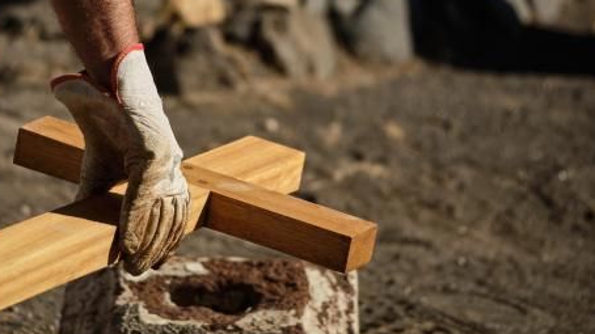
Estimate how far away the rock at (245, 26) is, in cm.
992.2
